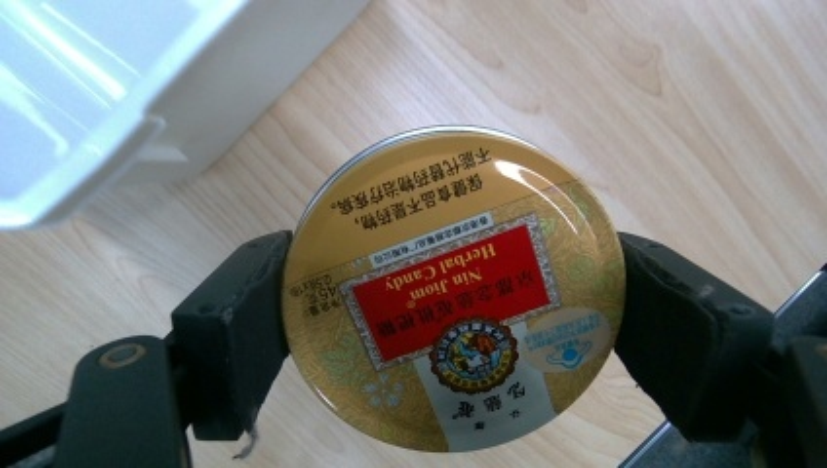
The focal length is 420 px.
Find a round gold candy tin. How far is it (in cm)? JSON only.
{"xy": [455, 279], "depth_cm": 7.1}
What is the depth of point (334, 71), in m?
0.224
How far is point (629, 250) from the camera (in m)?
0.081
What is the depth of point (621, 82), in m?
0.243
